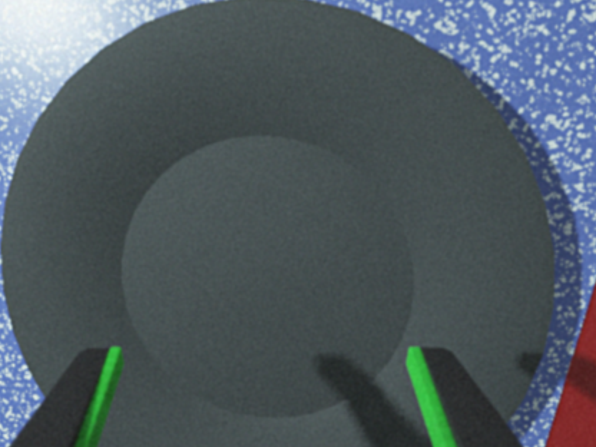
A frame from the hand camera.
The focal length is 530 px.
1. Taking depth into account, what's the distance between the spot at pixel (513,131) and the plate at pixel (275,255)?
Around 3.2 in
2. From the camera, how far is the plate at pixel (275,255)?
Around 6.8 in
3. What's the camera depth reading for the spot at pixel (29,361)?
Around 7.0 in
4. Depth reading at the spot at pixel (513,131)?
Around 6.4 in
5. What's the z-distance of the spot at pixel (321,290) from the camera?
Around 6.9 in
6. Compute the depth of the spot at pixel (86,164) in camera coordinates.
Around 6.5 in
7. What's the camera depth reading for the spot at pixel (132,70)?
Around 6.2 in
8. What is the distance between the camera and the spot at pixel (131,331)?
Around 7.2 in
